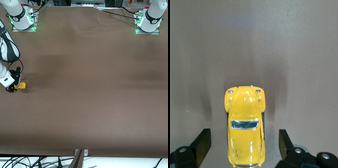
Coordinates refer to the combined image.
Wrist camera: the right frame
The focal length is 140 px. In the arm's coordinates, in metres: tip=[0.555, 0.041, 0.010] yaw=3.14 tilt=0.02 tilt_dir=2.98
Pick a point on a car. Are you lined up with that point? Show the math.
Car: pixel (245, 133)
Spot straight below the gripper: (245, 133)
Offset right in the picture ≈ 0.000 m
Offset up in the picture ≈ 0.010 m
Picture right, in the arm's axes = (cos(yaw), sin(yaw)) = (cos(3.14), sin(3.14)) = (-1.000, 0.002)
Picture up, in the arm's axes = (-sin(yaw), cos(yaw)) = (-0.002, -1.000)
Move = offset right × picture right + offset up × picture up = 0.000 × (-1.000, 0.002) + 0.010 × (-0.002, -1.000) = (0.000, -0.010) m
New position = tip + move = (0.555, 0.041) + (0.000, -0.010) = (0.555, 0.031) m
Distance to move = √(0.000² + (-0.010)²) = 0.010 m
Lined up (within 0.02 m)? 0.010 < 0.02, so yes
